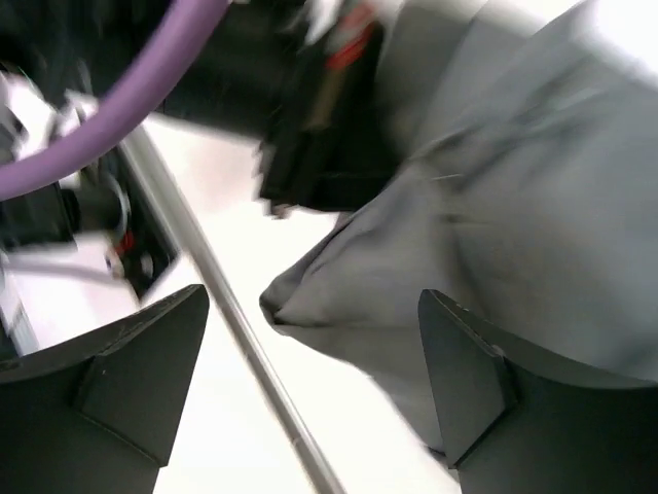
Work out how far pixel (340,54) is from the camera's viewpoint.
Roughly 17.8 cm.
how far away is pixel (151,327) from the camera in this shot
Roughly 10.2 cm.
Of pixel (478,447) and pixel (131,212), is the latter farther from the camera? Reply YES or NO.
YES.
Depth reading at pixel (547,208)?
Roughly 21.0 cm.
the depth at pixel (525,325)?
Roughly 22.2 cm.
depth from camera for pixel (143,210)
Roughly 44.8 cm.
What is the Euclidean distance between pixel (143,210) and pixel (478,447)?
Roughly 44.1 cm.
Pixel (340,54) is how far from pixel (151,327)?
Roughly 14.1 cm.
